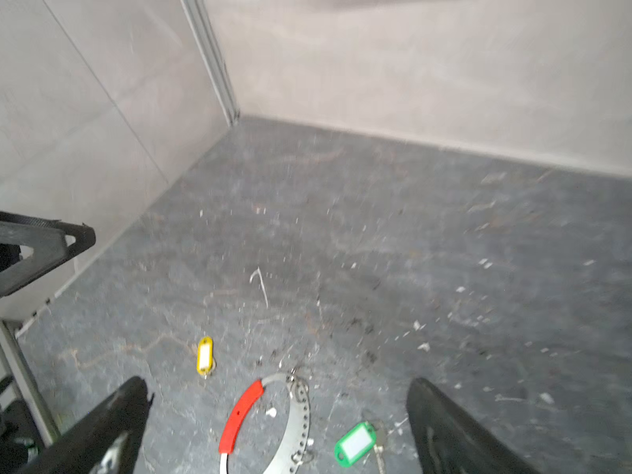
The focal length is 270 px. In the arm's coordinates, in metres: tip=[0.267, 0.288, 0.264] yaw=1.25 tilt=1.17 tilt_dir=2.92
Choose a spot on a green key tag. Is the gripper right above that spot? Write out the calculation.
Green key tag: at (357, 441)
Going straight down, the gripper lands at: (330, 444)
Error right in the image ~ 0.028 m
Error up in the image ~ 0.001 m
Image right, in the arm's axes = (cos(yaw), sin(yaw)) = (cos(1.25), sin(1.25)) = (0.315, 0.949)
Image up, in the arm's axes = (-sin(yaw), cos(yaw)) = (-0.949, 0.315)
Move = error right * image right + error up * image up = 0.028 * (0.315, 0.949) + 0.001 * (-0.949, 0.315) = (0.008, 0.027) m
New position = tip + move = (0.267, 0.288) + (0.008, 0.027) = (0.275, 0.315) m
Length of the move = sqrt(0.008**2 + 0.027**2) = 0.028 m
Lined up (within 0.02 m)? 0.028 >= 0.02, so no
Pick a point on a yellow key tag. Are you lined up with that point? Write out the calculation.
Yellow key tag: at (207, 364)
Going straight down, the gripper lands at: (330, 444)
Error right in the image ~ -0.159 m
Error up in the image ~ 0.088 m
Image right, in the arm's axes = (cos(yaw), sin(yaw)) = (cos(1.25), sin(1.25)) = (0.315, 0.949)
Image up, in the arm's axes = (-sin(yaw), cos(yaw)) = (-0.949, 0.315)
Move = error right * image right + error up * image up = -0.159 * (0.315, 0.949) + 0.088 * (-0.949, 0.315) = (-0.134, -0.123) m
New position = tip + move = (0.267, 0.288) + (-0.134, -0.123) = (0.133, 0.165) m
Length of the move = sqrt((-0.134)**2 + (-0.123)**2) = 0.182 m
Lined up (within 0.02 m)? 0.182 >= 0.02, so no
